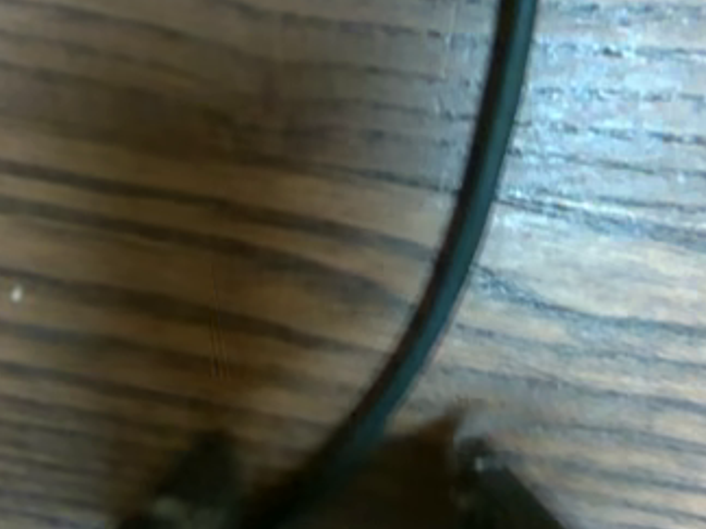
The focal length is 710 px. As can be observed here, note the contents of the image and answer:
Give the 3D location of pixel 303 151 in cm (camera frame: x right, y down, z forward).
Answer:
(-0.7, -1.5, 9.4)

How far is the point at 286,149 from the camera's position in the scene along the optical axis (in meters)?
0.09

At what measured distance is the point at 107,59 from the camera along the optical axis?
3.65 inches

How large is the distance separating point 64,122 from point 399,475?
6.6 cm

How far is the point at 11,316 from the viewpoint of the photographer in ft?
0.32

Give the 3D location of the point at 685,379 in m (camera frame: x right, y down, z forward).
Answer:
(0.045, 0.016, 0.098)

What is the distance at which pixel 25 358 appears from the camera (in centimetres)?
9.8

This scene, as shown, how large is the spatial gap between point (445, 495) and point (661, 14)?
7.1 centimetres

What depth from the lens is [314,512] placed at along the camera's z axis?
0.330 ft

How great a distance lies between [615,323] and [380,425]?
35 mm

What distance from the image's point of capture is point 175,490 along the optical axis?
76 millimetres

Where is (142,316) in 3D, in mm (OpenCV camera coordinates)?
(-29, 7, 97)

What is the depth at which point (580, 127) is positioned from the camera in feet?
0.31

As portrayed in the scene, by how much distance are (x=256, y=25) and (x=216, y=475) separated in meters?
0.06

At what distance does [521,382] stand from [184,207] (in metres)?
0.05

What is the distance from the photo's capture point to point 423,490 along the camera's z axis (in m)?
0.10

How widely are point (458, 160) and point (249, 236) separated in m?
0.03

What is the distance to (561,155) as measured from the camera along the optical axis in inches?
3.69
